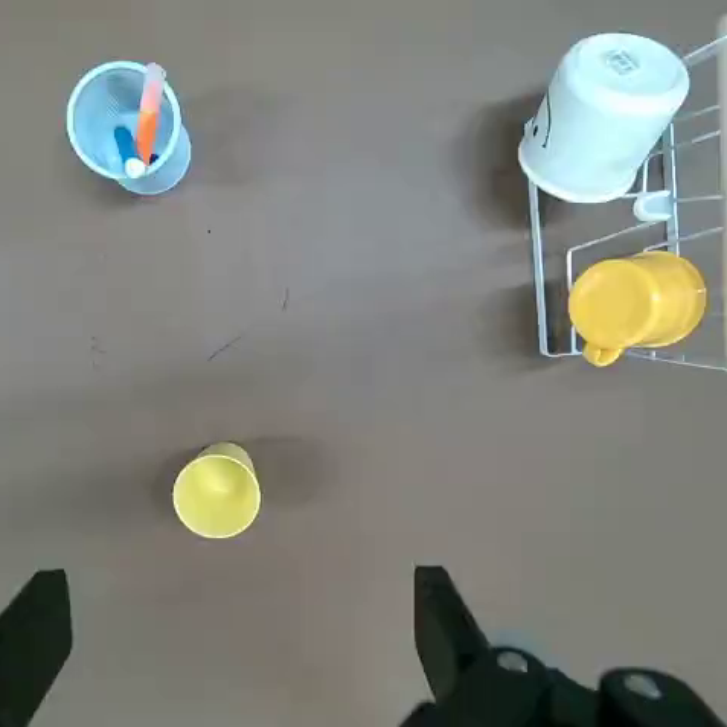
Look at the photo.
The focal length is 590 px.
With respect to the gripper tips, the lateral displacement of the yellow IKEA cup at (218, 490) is 53 mm left.
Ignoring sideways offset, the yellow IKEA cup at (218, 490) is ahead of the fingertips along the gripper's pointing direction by 414 mm.
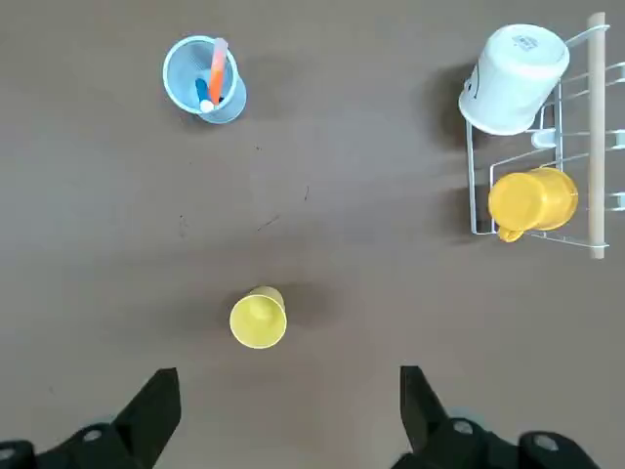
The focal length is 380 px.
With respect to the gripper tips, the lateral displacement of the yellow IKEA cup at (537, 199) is 248 mm right.
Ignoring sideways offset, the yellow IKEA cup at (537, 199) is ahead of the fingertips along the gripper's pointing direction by 258 mm.
